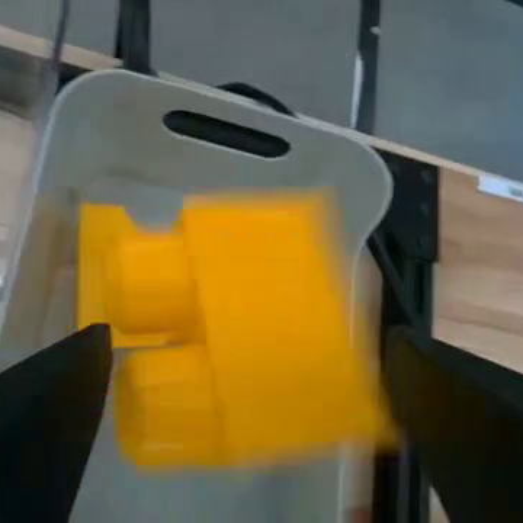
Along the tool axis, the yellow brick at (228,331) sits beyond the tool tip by 1.3 centimetres.
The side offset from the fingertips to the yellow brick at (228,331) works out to 0.5 centimetres to the left.
